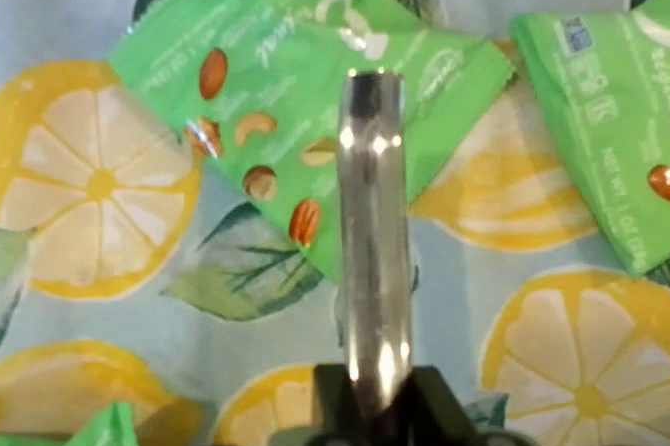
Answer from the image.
Query: Looking at this picture, how long is the silver utensil?
Result: 7.5 cm
Query: How far should the jaws open to grab the silver utensil?
Result: 1.5 cm
